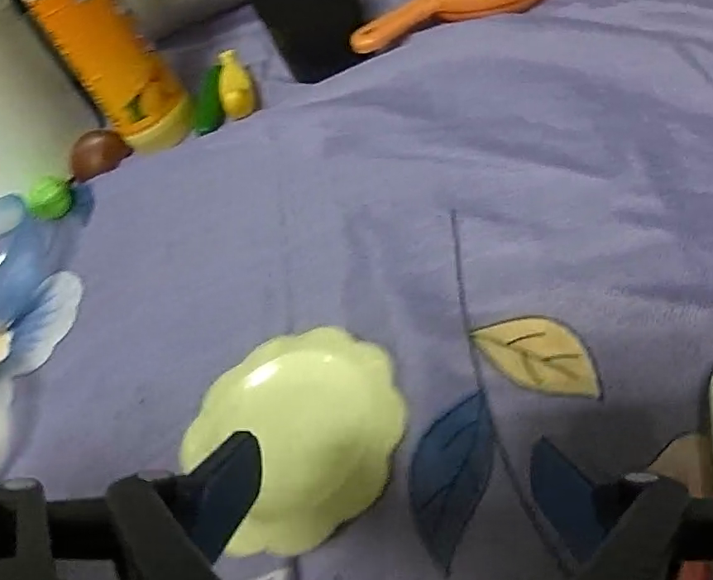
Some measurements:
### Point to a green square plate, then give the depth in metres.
There isn't a green square plate in this view.

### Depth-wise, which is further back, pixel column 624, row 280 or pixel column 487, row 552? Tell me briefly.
Pixel column 624, row 280 is the more distant one.

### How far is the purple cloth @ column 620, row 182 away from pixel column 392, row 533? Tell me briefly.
I'd say 0.171 meters.

